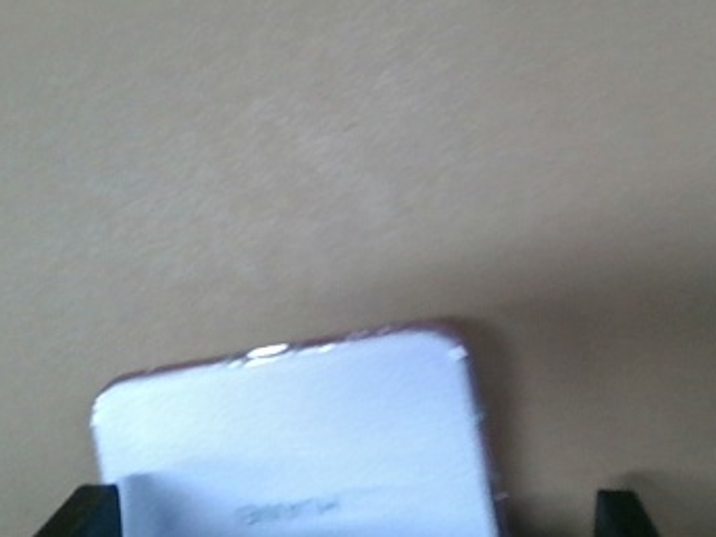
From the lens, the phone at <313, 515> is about 15.5 cm away.
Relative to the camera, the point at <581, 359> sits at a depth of 15.8 cm.
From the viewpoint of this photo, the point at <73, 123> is 17.7 cm away.
